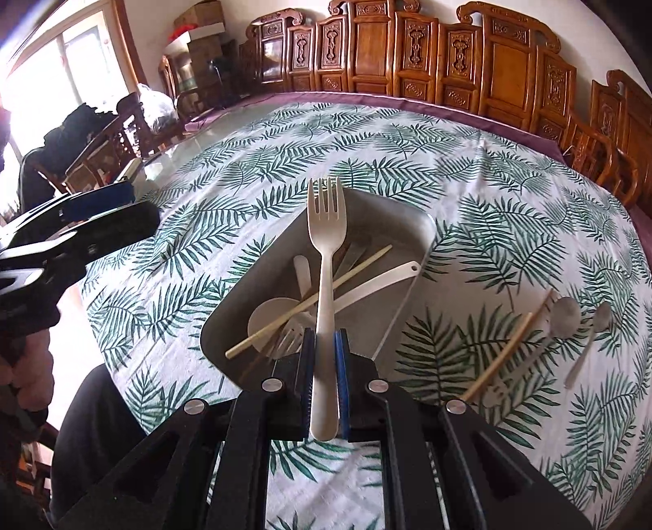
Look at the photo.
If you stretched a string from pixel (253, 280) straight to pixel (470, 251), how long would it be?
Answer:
About 23.4 centimeters
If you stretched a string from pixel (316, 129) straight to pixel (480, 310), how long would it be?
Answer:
About 50.0 centimeters
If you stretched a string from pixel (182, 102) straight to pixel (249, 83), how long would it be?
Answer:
About 51.8 centimeters
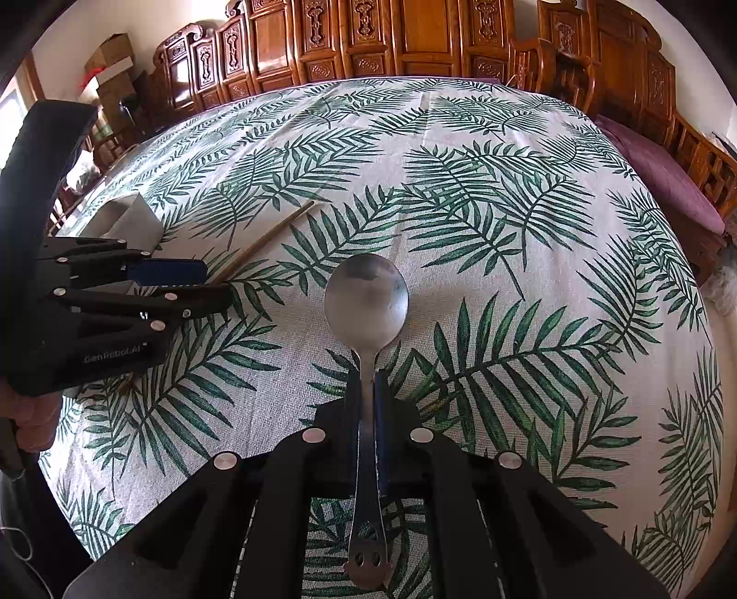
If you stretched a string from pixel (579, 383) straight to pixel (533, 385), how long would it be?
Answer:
About 2.9 centimeters
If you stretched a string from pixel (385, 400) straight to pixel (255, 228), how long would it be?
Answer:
About 17.2 centimeters
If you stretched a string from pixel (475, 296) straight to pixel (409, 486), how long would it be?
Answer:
About 11.1 centimeters
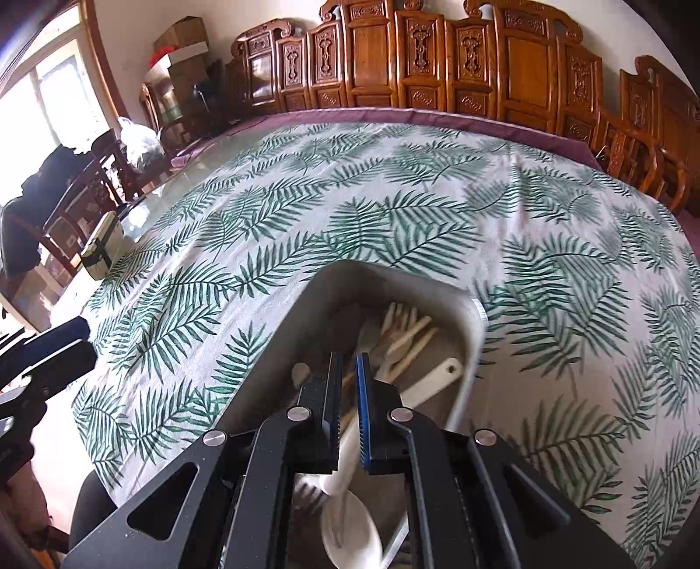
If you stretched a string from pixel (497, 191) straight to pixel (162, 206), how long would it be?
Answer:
About 66.5 centimeters
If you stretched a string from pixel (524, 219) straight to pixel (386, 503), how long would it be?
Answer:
About 33.3 centimeters
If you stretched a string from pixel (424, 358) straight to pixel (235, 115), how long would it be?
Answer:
About 192.4 centimeters
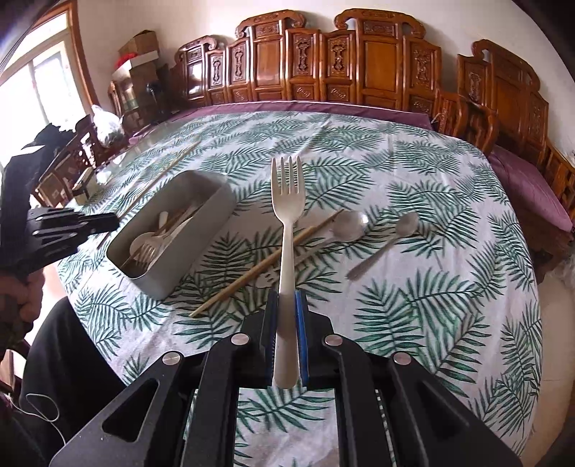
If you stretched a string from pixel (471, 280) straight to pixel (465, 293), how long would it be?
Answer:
About 2.6 centimeters
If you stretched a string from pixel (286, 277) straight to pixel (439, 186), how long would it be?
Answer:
About 37.6 centimeters
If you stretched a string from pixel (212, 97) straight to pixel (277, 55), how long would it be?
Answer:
About 64.9 centimeters
